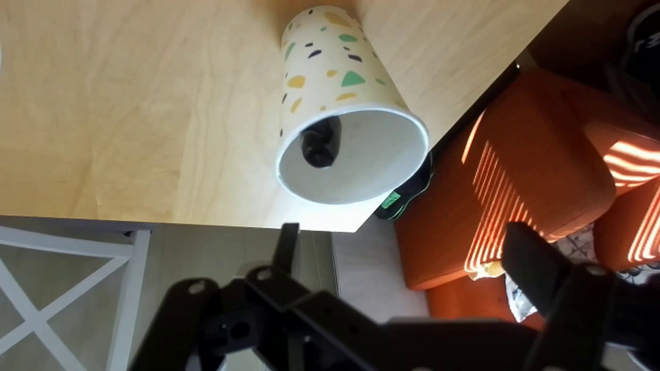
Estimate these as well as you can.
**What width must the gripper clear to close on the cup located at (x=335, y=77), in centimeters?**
about 6.9 centimeters

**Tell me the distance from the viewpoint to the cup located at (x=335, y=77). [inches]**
about 7.7 inches

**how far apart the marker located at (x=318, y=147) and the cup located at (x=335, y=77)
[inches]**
about 1.8 inches

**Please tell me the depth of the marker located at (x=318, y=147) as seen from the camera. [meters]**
about 0.171 meters

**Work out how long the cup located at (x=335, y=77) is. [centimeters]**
about 11.4 centimeters

